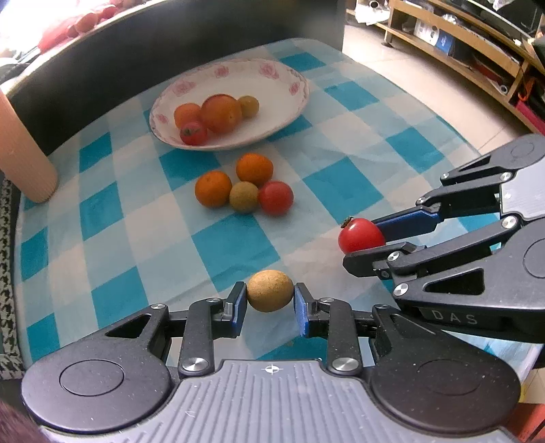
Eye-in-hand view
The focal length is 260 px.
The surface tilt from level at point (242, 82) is 13 deg.
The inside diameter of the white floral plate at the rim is 17.5 centimetres.
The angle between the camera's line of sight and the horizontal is 62 deg.
